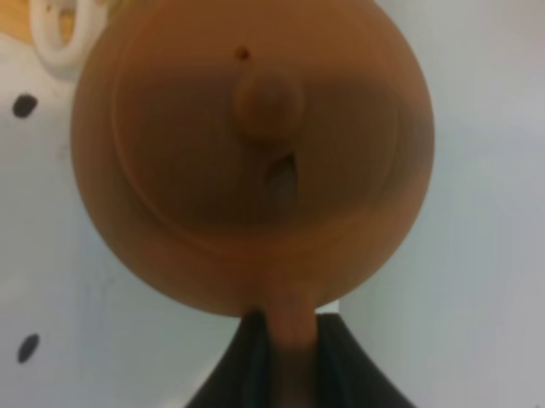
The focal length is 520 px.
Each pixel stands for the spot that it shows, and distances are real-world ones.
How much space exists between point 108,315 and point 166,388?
0.159 feet

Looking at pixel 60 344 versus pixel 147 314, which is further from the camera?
pixel 147 314

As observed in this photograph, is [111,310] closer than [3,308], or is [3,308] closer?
[3,308]

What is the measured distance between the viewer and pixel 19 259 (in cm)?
16.5

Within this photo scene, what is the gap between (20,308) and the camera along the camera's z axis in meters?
0.167

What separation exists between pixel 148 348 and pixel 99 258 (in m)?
0.046

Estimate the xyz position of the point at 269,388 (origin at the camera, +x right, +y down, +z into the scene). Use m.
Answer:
(-0.001, 0.035, 0.100)

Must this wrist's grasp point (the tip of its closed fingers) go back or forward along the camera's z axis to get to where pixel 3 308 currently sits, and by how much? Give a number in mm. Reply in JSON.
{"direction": "forward", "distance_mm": 43}

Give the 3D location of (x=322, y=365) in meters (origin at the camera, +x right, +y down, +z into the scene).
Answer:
(0.009, 0.030, 0.098)

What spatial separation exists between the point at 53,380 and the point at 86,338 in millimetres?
17

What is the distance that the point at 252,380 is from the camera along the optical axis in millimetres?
87

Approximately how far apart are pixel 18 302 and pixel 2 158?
1.80 inches

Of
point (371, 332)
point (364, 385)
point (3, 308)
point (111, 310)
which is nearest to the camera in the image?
point (364, 385)

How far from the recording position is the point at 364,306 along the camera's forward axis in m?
0.360

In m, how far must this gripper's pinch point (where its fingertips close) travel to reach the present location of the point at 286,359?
0.018

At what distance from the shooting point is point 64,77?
0.170 m

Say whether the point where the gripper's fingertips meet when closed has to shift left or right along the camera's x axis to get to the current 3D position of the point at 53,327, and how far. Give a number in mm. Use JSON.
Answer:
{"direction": "left", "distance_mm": 77}

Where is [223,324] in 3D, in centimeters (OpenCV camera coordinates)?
(-2.4, 5.6, 24.6)

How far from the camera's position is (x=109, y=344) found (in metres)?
0.196

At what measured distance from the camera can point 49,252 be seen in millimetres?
173

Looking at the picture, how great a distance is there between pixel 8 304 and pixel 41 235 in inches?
0.92

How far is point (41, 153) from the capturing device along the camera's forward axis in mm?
167

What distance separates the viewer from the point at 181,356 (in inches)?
8.92

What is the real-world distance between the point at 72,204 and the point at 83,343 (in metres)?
0.051

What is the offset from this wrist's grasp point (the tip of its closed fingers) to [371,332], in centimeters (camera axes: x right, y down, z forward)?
(6.5, 5.9, 24.1)

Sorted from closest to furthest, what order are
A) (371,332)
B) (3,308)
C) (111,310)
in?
(3,308) → (111,310) → (371,332)

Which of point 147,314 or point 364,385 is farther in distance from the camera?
point 147,314
